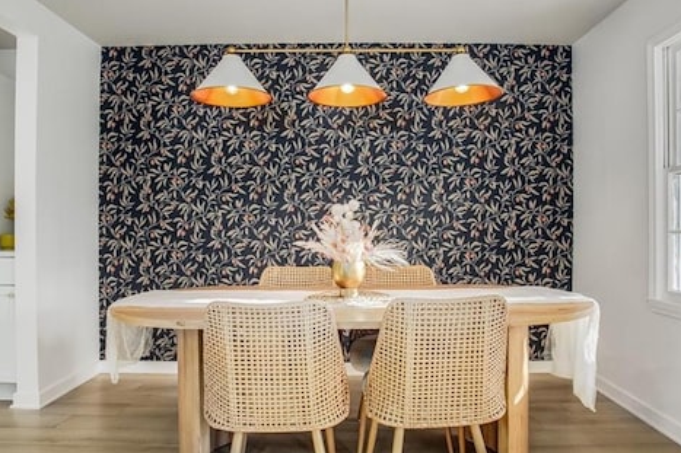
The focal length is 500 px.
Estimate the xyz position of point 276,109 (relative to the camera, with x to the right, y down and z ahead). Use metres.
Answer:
(-0.50, -0.91, 3.86)

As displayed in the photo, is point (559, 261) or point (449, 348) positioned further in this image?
point (559, 261)

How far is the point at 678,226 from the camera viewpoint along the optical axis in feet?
9.02

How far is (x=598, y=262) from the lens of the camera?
11.4ft

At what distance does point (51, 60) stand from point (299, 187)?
1874mm

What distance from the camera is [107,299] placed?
12.8ft

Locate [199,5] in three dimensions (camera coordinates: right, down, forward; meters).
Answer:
(-0.90, -1.42, 3.19)

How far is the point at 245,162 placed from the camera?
152 inches

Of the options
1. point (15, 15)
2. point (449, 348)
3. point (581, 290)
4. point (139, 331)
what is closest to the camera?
point (449, 348)

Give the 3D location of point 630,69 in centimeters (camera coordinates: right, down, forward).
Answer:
(182, -99, 308)

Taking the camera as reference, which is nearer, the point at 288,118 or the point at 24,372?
the point at 24,372

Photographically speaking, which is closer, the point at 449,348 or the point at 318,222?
the point at 449,348

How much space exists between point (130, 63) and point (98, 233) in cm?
136

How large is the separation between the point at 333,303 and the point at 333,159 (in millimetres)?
1876

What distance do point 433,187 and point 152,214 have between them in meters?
2.20

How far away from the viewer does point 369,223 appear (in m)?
3.84

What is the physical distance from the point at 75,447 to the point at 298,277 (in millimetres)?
1438

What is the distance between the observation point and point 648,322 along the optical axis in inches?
114

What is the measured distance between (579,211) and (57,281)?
378 cm

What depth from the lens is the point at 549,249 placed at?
3815 mm

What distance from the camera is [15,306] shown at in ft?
10.5

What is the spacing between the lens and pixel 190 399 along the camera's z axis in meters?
2.02

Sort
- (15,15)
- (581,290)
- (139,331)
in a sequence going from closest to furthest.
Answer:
(139,331) → (15,15) → (581,290)
